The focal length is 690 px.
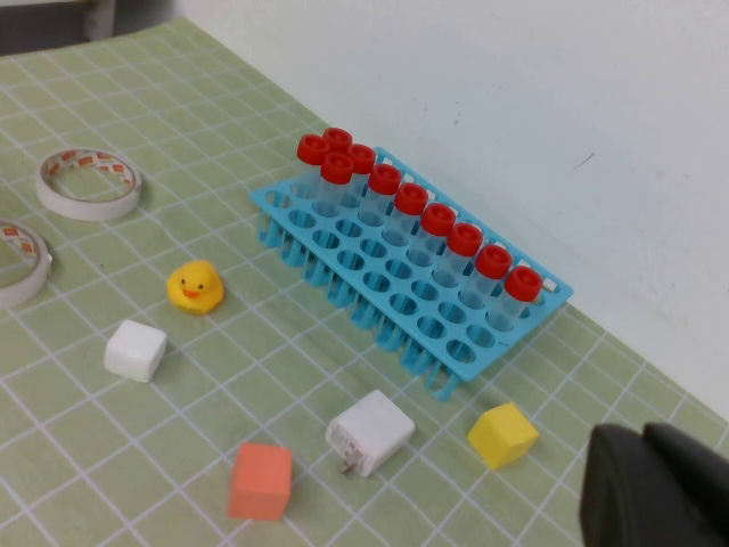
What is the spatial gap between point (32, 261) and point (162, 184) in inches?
6.92

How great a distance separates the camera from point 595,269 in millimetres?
729

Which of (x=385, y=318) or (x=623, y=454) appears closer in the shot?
(x=623, y=454)

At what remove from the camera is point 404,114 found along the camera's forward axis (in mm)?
825

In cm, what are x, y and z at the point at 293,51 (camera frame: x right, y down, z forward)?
(-8.3, -30.2, 91.0)

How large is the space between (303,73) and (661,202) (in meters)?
0.48

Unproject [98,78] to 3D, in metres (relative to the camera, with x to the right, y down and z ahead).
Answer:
(-0.307, -0.243, 0.829)

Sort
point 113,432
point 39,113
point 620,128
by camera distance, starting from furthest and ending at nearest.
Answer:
1. point 39,113
2. point 620,128
3. point 113,432

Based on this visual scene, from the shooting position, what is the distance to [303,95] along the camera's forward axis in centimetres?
92.3

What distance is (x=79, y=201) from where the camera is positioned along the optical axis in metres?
0.63

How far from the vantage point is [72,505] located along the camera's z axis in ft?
1.45

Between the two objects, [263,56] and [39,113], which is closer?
[39,113]

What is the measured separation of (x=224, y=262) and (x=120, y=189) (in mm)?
135

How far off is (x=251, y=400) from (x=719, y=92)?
18.66 inches

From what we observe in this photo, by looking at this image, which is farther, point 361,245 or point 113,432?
point 361,245

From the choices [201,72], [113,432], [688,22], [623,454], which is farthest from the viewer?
[201,72]

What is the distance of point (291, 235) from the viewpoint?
67.8 centimetres

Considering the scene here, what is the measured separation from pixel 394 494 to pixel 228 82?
0.61 m

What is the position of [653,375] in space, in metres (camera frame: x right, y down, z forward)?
(0.305, 0.097, 0.711)

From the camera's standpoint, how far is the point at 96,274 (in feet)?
1.96

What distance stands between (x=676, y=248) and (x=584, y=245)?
0.09 meters

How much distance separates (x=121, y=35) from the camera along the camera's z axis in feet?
3.03

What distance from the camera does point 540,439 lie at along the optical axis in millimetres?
603
